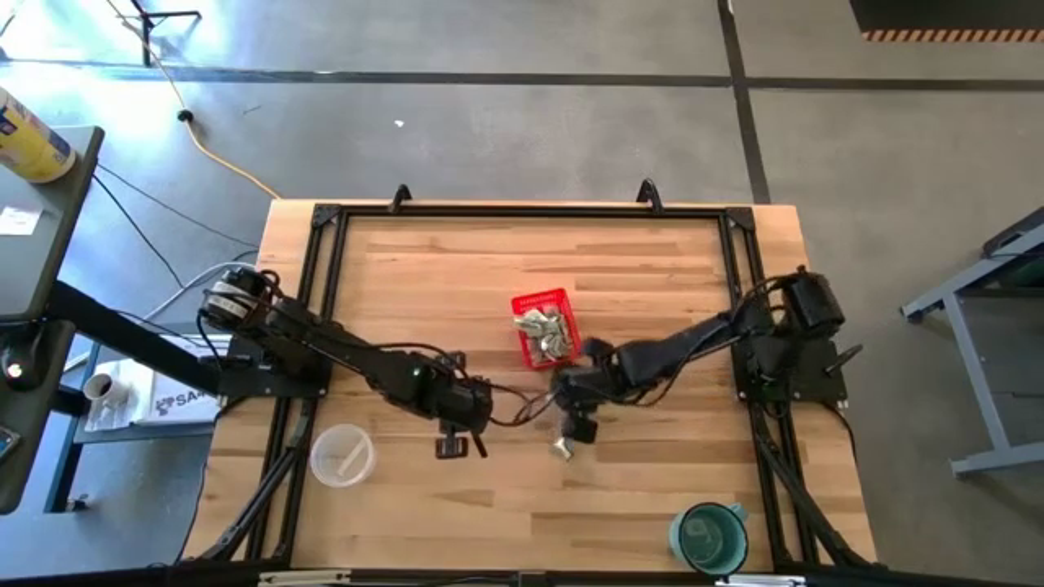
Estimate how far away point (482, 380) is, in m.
0.861
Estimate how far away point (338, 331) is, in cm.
69.0
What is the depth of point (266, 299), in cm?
72.2
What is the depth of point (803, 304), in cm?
68.5
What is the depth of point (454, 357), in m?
0.913
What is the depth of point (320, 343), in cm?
67.4
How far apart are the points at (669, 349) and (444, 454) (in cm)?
40.3
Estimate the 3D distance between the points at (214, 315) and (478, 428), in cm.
38.8
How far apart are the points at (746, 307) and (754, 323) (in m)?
0.024
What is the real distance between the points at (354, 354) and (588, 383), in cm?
33.9
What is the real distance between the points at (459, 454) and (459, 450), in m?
0.005
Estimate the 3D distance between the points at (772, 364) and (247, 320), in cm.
82.6
